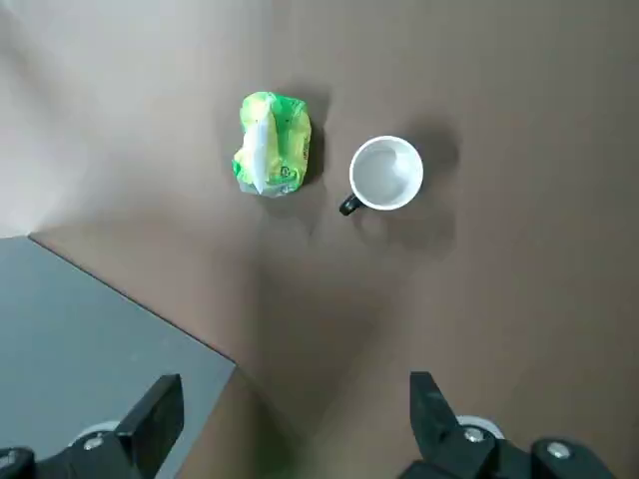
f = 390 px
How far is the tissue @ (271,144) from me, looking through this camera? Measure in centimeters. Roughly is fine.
52 centimeters
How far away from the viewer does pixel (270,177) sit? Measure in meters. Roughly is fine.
0.52 meters
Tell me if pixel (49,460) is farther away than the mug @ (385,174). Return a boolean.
False
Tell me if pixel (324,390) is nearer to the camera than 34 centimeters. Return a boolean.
False
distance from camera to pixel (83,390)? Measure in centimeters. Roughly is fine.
41 centimeters
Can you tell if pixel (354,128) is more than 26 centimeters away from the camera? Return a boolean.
True
